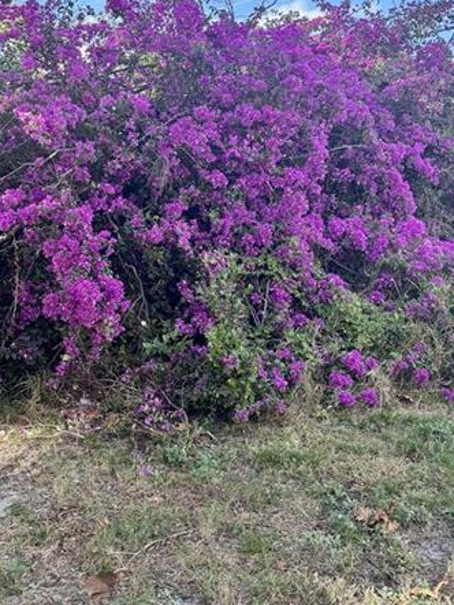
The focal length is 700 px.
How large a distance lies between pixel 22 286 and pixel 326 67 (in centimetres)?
304

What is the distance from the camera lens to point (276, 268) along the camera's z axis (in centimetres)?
414

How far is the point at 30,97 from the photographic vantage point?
12.9ft

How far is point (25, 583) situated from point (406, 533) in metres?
1.40

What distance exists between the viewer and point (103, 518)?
2750 mm

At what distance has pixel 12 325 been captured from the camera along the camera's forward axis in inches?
150

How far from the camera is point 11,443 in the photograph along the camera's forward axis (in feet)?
11.3

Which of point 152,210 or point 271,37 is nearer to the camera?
point 152,210

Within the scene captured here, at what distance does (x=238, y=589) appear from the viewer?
7.66 feet

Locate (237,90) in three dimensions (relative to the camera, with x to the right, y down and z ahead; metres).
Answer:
(0.07, -1.42, 4.63)

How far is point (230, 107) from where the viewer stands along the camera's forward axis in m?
4.58

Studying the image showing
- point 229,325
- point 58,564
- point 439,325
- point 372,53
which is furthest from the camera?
point 372,53

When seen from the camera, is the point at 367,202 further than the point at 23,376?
Yes

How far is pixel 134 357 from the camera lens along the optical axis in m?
3.96

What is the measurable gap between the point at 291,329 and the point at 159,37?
86.4 inches

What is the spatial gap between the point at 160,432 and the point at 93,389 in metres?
0.58

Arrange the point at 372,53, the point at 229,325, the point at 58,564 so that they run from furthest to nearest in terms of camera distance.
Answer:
the point at 372,53 → the point at 229,325 → the point at 58,564

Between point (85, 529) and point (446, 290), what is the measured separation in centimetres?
300

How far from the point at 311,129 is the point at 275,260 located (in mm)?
1106

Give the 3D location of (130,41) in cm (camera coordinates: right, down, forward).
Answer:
(-65, -178, 464)

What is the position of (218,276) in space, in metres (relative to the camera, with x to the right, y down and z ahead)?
(-0.05, -0.14, 3.83)

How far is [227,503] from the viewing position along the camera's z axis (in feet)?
9.49
